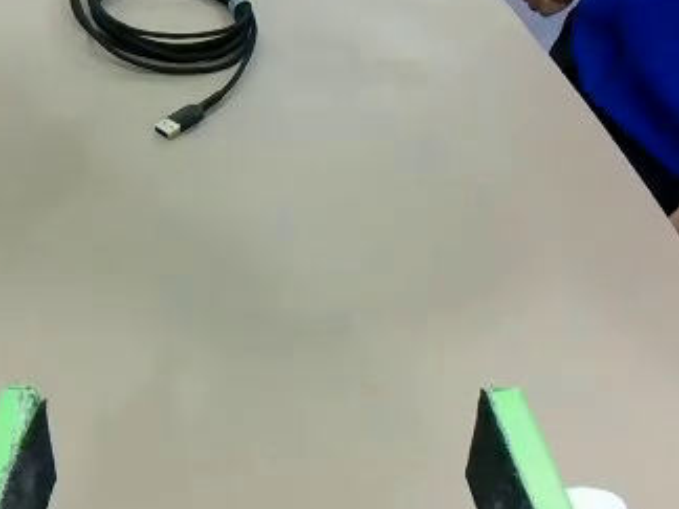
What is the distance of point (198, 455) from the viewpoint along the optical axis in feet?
1.122

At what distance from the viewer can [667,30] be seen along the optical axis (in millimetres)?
728

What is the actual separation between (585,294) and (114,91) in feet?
1.125

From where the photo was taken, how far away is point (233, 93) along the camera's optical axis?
520 millimetres

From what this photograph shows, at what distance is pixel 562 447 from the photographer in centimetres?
40.9

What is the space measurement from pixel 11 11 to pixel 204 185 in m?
0.220

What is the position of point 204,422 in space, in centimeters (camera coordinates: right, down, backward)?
(-6.3, 8.0, -35.4)

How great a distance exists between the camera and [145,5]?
0.561 meters

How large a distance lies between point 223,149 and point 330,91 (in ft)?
0.375

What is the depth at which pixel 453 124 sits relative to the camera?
1.878ft

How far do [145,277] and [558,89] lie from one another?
16.99 inches

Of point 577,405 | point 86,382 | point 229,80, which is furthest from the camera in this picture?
point 229,80

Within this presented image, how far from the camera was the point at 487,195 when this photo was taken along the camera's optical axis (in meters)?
0.528

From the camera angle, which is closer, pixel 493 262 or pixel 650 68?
pixel 493 262

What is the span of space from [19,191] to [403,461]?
10.16 inches

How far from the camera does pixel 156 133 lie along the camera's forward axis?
0.472 m

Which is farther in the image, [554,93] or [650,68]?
[650,68]

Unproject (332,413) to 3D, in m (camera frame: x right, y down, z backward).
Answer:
(-0.003, 0.080, -0.378)

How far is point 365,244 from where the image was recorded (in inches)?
18.19

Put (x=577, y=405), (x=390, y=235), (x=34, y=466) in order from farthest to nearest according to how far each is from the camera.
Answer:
(x=390, y=235), (x=577, y=405), (x=34, y=466)

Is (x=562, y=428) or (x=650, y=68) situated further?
(x=650, y=68)

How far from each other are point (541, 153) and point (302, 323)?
0.275 m

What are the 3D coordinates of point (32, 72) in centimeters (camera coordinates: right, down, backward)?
(-20.5, -12.3, -47.5)
